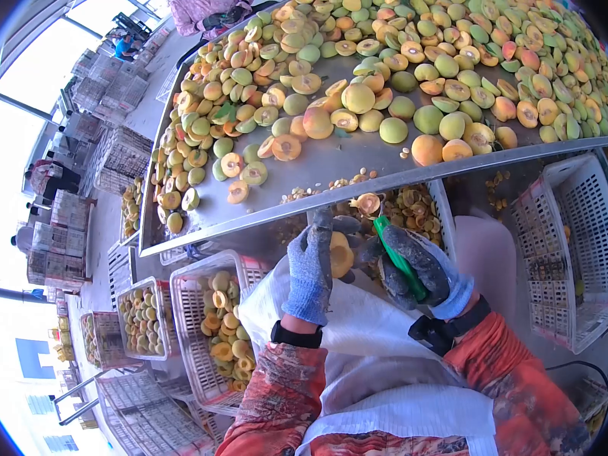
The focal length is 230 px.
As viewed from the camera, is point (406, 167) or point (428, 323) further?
point (406, 167)

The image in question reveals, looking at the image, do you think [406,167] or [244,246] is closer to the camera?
[406,167]

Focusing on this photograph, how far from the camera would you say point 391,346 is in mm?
311

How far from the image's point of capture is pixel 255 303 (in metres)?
0.441

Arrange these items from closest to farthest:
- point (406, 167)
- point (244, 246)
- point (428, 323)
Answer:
point (428, 323)
point (406, 167)
point (244, 246)

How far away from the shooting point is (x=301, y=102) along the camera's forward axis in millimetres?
533

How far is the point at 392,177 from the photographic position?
0.366m

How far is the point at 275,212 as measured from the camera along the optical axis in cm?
45.5

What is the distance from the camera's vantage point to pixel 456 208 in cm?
66.4

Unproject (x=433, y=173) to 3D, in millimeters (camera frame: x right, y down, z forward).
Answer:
(217, -93, 342)

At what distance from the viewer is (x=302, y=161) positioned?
0.517 m

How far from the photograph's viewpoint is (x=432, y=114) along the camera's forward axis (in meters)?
0.372

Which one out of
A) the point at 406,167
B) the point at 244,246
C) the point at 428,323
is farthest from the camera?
the point at 244,246

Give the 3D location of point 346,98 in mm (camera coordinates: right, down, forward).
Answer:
(83, -258, 407)

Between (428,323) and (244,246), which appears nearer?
(428,323)

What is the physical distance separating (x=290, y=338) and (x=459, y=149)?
409 mm

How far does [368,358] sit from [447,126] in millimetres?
453

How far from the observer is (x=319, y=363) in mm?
287

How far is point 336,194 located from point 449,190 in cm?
52.8

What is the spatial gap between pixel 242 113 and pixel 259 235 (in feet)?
1.630

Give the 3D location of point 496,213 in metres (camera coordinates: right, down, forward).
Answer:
(0.691, -0.058, 0.626)

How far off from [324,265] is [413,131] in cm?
35.3

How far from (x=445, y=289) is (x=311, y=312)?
0.519 ft
